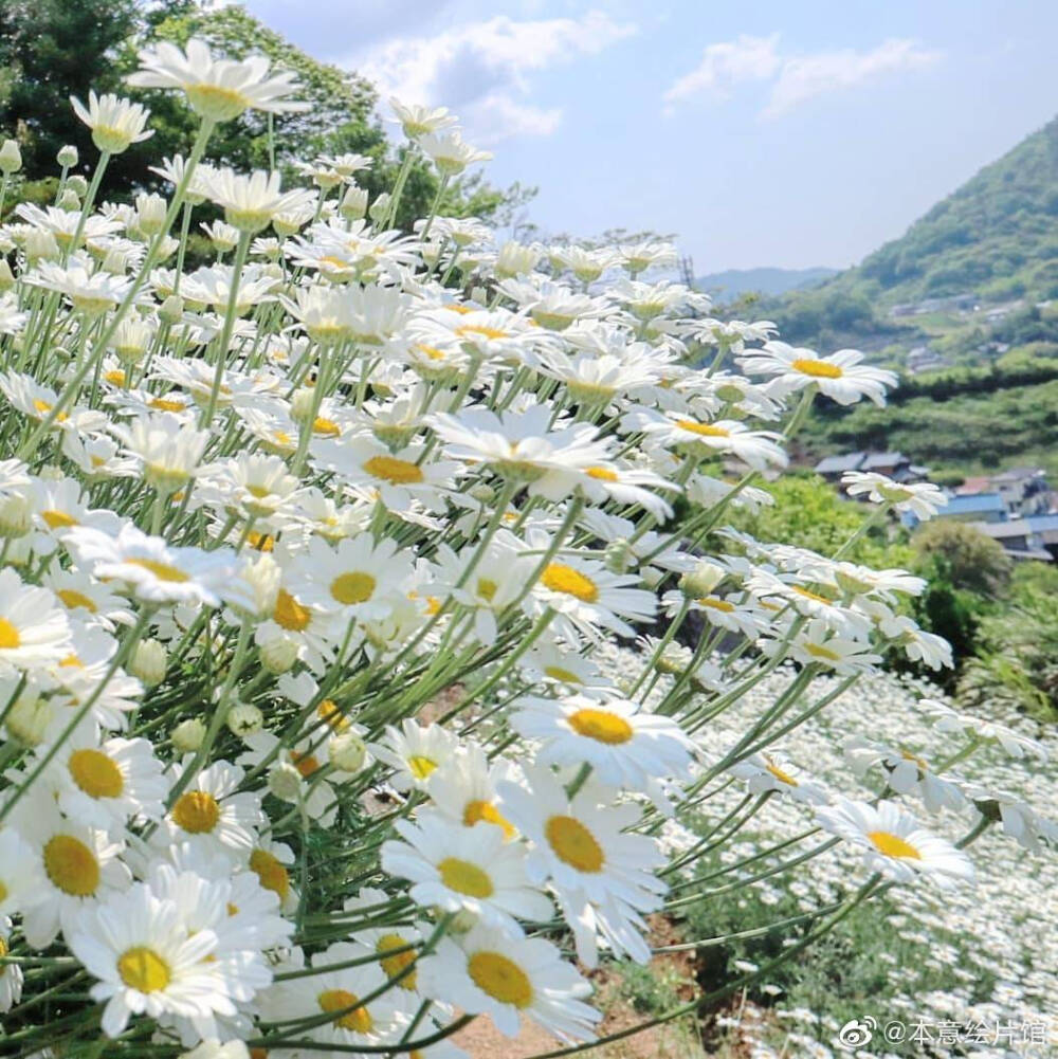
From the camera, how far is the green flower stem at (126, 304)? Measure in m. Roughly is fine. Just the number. 0.43
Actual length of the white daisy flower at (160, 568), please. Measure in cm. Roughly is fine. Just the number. 5
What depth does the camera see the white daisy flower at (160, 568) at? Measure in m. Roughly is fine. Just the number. 0.41
